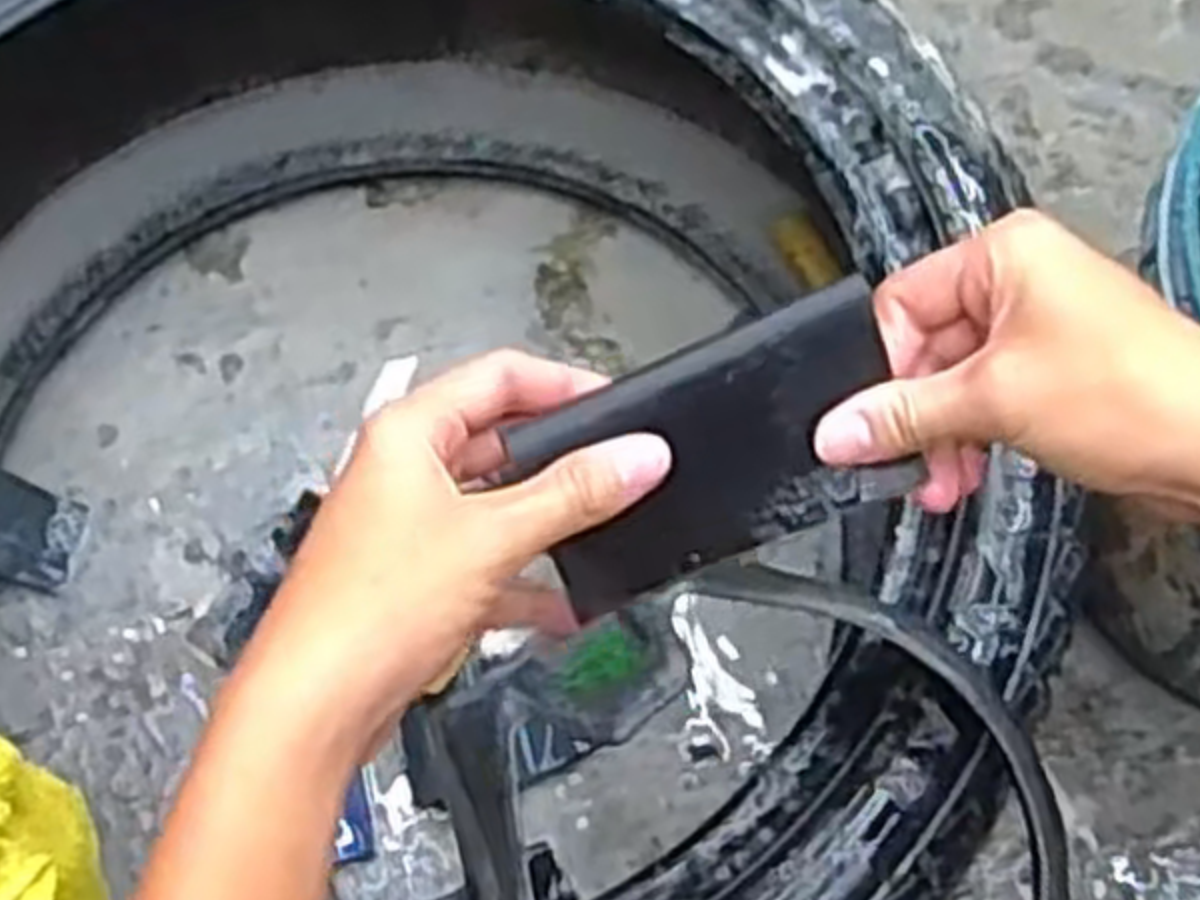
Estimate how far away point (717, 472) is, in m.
0.42
